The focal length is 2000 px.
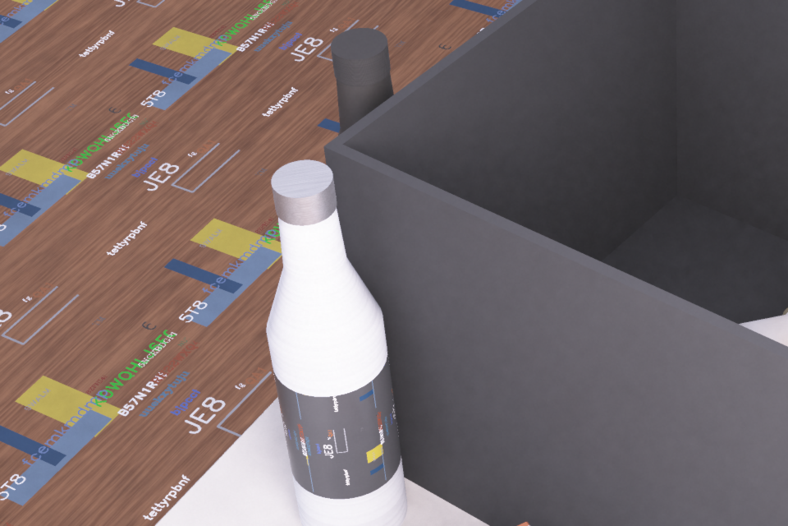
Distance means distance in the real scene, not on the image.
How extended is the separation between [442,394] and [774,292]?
0.867 feet

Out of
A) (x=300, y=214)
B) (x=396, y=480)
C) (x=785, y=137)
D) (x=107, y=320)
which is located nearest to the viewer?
(x=300, y=214)

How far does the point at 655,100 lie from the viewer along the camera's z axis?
1222mm

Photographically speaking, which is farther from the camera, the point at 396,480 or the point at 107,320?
the point at 107,320

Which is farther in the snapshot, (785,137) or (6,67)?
(6,67)

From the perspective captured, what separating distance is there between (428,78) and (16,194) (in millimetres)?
1686

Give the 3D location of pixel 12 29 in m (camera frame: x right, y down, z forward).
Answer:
(-0.565, -0.346, 2.957)

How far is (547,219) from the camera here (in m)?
1.18

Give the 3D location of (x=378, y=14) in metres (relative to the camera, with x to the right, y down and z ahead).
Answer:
(-0.022, -0.360, 2.892)

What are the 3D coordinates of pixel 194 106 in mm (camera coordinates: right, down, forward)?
(-275, -216, 2757)

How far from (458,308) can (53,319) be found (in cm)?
150.8

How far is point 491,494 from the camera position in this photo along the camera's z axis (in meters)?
1.07

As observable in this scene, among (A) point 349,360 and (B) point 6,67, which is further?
(B) point 6,67

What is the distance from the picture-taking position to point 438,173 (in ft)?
3.52

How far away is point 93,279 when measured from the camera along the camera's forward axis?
248.7cm

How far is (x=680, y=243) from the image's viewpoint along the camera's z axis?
1251 millimetres

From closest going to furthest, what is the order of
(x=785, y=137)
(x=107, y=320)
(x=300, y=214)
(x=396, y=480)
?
(x=300, y=214)
(x=396, y=480)
(x=785, y=137)
(x=107, y=320)

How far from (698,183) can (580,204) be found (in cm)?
10.9

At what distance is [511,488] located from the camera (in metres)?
1.05

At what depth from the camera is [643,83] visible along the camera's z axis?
47.38 inches

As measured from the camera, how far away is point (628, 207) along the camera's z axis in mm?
1246

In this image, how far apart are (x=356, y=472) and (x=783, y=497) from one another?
0.24 metres

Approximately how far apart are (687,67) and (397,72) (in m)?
1.57
